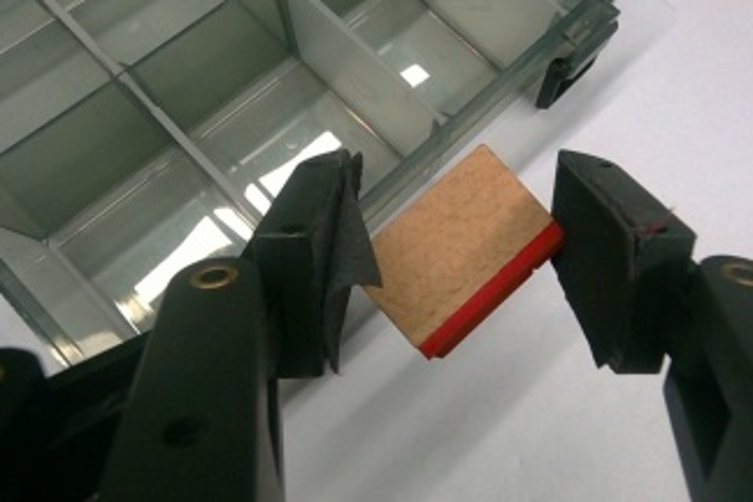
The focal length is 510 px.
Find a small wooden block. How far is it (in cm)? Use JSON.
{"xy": [463, 247], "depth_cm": 8.7}
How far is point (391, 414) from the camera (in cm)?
14.6
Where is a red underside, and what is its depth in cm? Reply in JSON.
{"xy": [538, 252], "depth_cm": 8.8}
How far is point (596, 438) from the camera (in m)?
0.150
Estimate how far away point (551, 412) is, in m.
0.151
